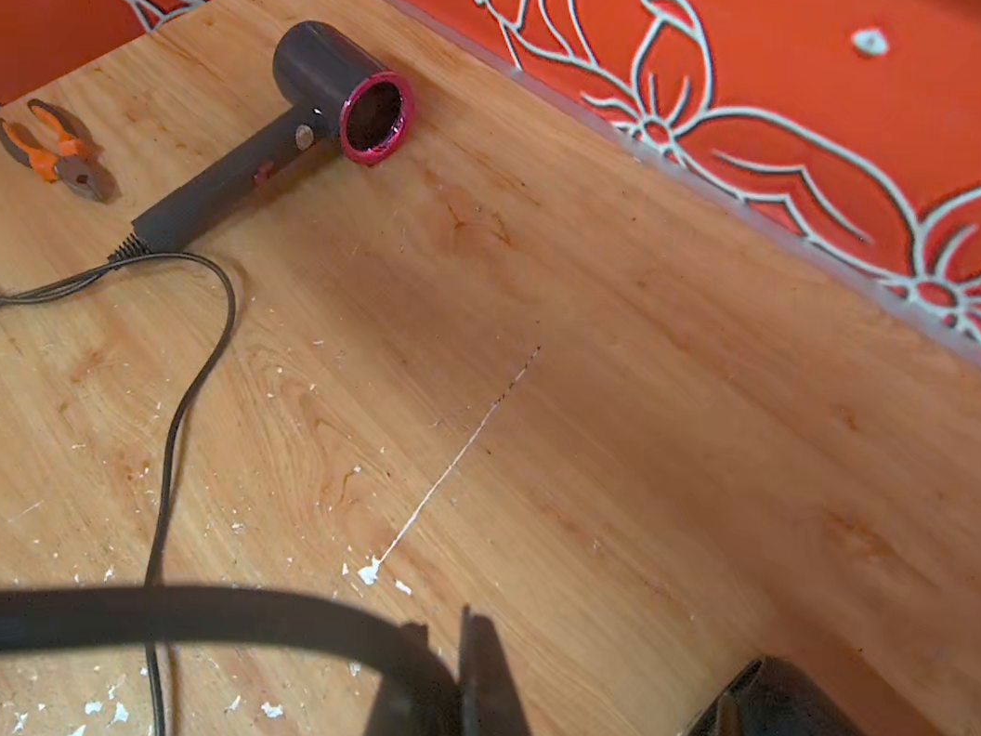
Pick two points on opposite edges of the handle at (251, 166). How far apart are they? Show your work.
True size ~ 16.1 cm
Edge pixels: (144, 243), (318, 119)
Size in pixels = sqrt((318 - 144)**2 + (243 - 119)**2) = 214 px
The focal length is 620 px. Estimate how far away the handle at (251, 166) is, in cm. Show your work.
Distance from the camera = focal length * true size / size in pixels = 620 * 16.1 / 214 = 46.6 cm
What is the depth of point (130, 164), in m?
0.552
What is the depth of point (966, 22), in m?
0.347
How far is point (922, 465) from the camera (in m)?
0.372
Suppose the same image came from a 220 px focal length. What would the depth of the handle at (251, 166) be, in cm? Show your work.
Distance from the camera = focal length * true size / size in pixels = 220 * 16.1 / 214 = 16.6 cm
